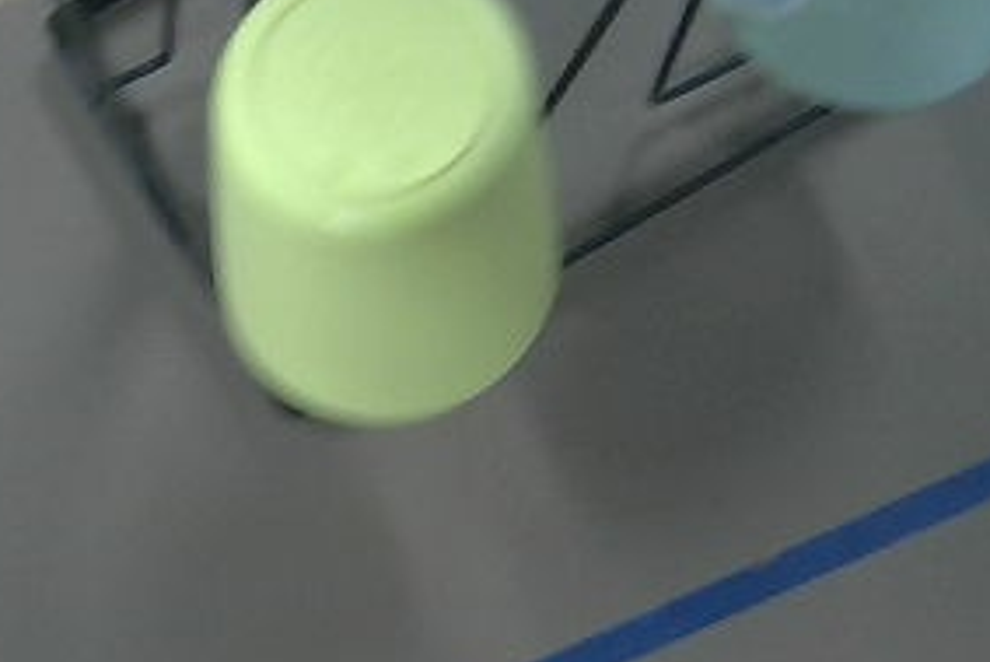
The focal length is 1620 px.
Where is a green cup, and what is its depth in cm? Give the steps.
Location: (390, 243)
Opposite edges: (213, 211), (546, 163)
Apparent size = sqrt((546 - 213)**2 + (211 - 163)**2) = 336 px
Physical size ~ 6.4 cm
Depth = focal length * physical size / apparent size = 1620 * 6.4 / 336 = 30.9 cm
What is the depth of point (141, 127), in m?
0.46
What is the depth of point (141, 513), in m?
0.44
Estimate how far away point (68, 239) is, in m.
0.46
